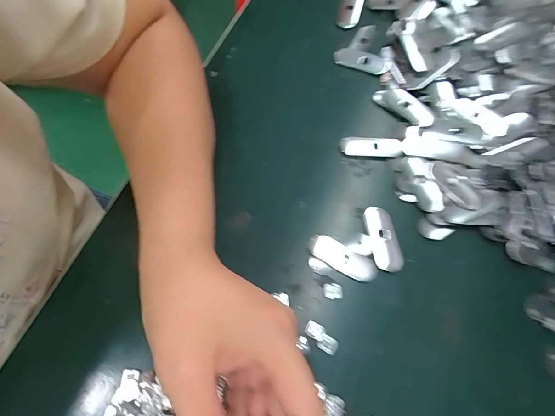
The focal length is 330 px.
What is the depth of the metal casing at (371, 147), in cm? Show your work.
Edges: (339, 146), (401, 149)
Physical span: about 5.5 cm
Apparent span = sqrt((401 - 339)^2 + (149 - 146)^2) = 62 px
Depth = focal length * physical span / apparent span = 330 * 5.5 / 62 = 29.3 cm
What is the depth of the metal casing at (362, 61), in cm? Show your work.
Edges: (334, 53), (389, 69)
Physical span: about 5.6 cm
Apparent span = sqrt((389 - 334)^2 + (69 - 53)^2) = 57 px
Depth = focal length * physical span / apparent span = 330 * 5.6 / 57 = 32.4 cm
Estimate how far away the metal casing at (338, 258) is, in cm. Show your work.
Edges: (309, 241), (376, 276)
Physical span: about 5.7 cm
Apparent span = sqrt((376 - 309)^2 + (276 - 241)^2) = 76 px
Depth = focal length * physical span / apparent span = 330 * 5.7 / 76 = 24.8 cm
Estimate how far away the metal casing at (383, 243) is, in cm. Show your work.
Edges: (372, 206), (392, 272)
Physical span: about 5.4 cm
Apparent span = sqrt((392 - 372)^2 + (272 - 206)^2) = 69 px
Depth = focal length * physical span / apparent span = 330 * 5.4 / 69 = 25.8 cm
